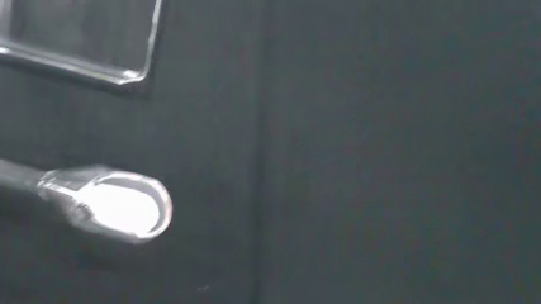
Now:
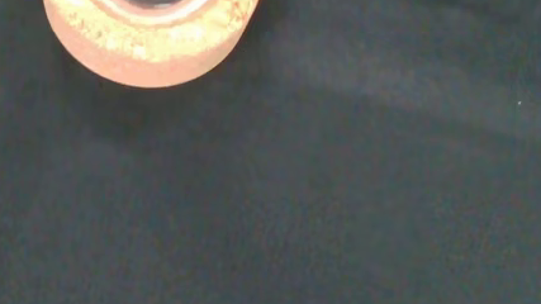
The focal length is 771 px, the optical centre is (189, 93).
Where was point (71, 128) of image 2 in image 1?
out of view
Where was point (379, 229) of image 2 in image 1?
out of view
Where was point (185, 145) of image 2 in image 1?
out of view
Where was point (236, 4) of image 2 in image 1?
out of view
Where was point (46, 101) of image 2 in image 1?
out of view
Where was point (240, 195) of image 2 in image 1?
out of view
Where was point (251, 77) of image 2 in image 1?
out of view
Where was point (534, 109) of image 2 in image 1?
out of view
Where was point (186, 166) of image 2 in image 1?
out of view
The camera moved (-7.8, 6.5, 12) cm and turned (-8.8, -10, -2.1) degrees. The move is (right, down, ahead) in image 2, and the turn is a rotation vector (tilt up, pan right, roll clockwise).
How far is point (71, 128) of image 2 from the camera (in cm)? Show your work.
Match in image 1: out of view, so can't triangulate
Estimated depth ≈ 27.4 cm
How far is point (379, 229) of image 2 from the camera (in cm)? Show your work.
Match in image 1: out of view, so can't triangulate
Estimated depth ≈ 27.8 cm
